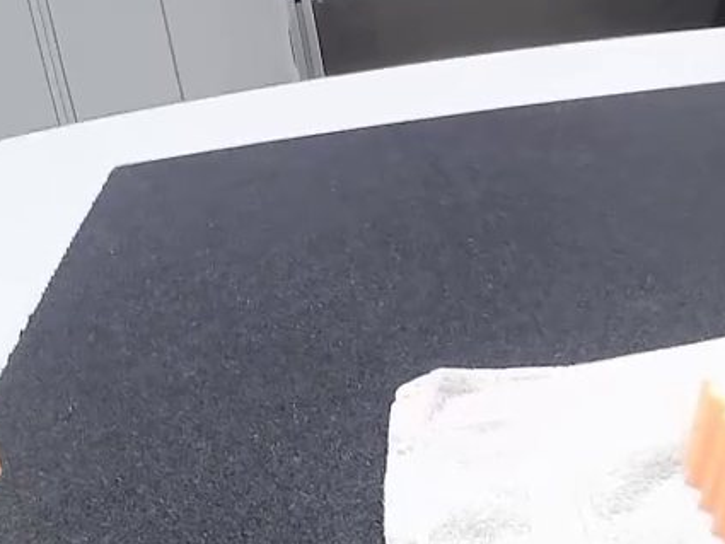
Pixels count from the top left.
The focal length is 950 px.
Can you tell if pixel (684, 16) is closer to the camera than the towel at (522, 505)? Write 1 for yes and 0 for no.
0
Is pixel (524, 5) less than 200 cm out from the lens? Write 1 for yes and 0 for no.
1
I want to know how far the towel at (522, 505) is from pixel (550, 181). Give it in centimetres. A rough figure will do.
36
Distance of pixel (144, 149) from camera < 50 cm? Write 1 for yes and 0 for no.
0
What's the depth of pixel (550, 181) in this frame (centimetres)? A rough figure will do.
70
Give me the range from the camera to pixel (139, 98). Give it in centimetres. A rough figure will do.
361
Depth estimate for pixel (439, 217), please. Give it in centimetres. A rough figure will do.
67
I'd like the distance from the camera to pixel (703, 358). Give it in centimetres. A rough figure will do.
46
